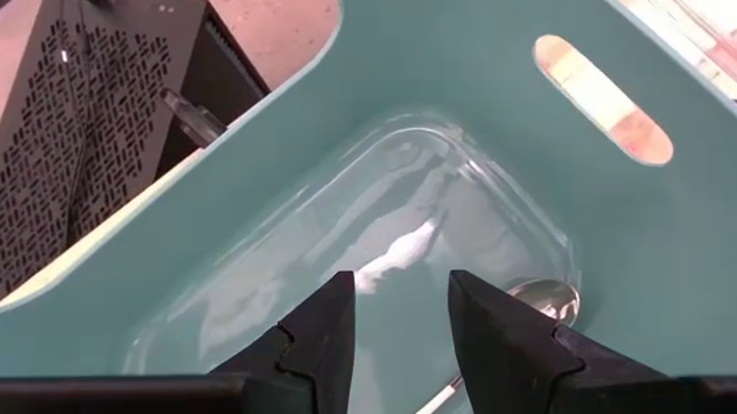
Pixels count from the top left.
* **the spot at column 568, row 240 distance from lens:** 22 cm
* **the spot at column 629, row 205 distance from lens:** 17 cm
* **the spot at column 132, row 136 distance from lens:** 55 cm
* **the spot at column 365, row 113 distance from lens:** 23 cm
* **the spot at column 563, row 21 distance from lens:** 14 cm
